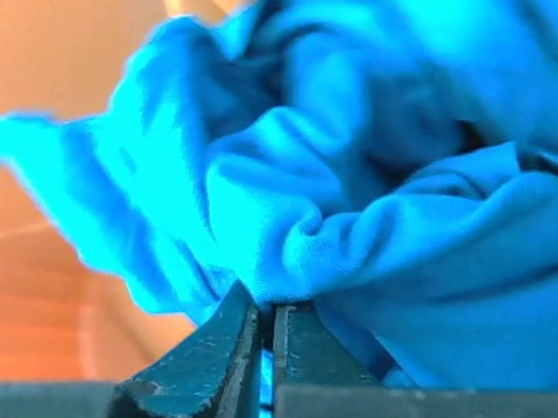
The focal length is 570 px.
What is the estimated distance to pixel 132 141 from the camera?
13.8 cm

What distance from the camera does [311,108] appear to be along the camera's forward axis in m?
0.144

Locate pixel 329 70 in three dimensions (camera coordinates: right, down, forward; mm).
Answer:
(13, -36, 149)

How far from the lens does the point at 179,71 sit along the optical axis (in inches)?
5.56

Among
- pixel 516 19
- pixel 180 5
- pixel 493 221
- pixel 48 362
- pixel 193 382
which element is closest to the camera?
pixel 193 382

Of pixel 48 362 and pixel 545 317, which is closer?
pixel 545 317

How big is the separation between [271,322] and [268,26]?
0.091 m

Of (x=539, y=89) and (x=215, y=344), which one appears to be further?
(x=539, y=89)

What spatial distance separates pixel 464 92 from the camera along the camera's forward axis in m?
0.149

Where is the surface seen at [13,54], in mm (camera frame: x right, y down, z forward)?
(-108, -63, 235)

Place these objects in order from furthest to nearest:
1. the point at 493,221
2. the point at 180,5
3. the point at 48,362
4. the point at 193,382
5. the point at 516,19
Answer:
1. the point at 48,362
2. the point at 180,5
3. the point at 516,19
4. the point at 493,221
5. the point at 193,382

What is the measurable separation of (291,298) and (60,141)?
2.77 inches

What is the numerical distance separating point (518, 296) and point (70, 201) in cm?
10.8

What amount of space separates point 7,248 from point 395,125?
0.698 feet

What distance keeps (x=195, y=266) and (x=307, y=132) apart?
42mm

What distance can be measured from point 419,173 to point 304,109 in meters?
0.033

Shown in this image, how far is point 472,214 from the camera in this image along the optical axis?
12.0cm

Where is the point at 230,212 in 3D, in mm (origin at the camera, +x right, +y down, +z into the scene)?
(-10, 1, 121)

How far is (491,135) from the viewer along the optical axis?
0.152 meters

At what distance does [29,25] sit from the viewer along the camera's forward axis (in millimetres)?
232

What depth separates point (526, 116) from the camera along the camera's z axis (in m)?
0.146

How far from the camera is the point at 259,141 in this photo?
13.6cm
